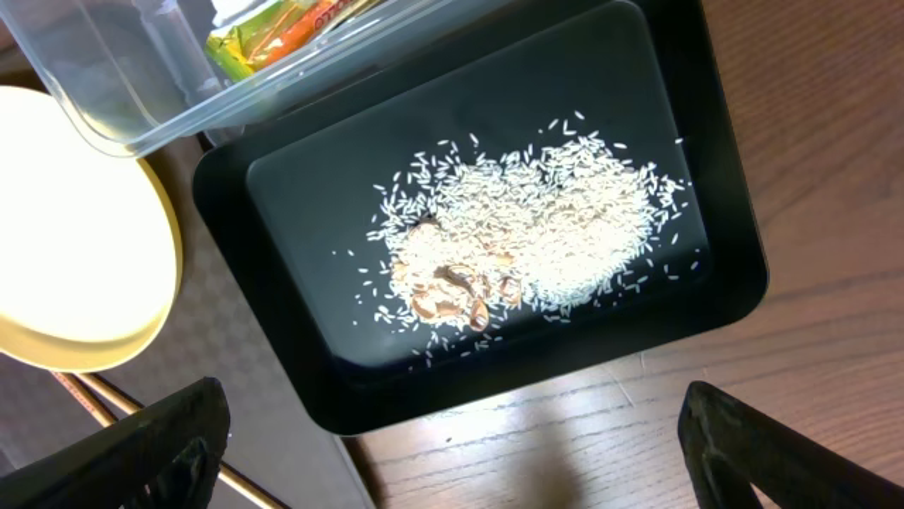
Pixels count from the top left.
Work out how much the end effector should move sideways and vertically to point at the black tray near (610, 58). Reply in plain English. Answer: You'd go 8.6 cm right and 6.4 cm up.
What's the distance to the black tray from the camera position? Reply in plain English. Answer: Depth: 24.4 cm.
